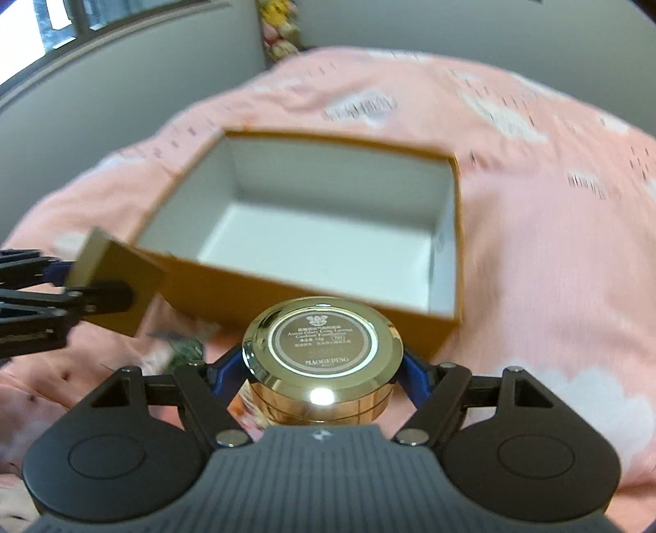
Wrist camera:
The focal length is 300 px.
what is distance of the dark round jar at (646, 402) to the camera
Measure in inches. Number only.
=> Not found.
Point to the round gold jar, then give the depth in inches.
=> (322, 361), 4.5 in
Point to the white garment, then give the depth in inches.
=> Not visible.
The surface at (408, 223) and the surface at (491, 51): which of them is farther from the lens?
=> surface at (491, 51)
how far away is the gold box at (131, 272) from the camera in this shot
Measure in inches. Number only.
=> 6.6
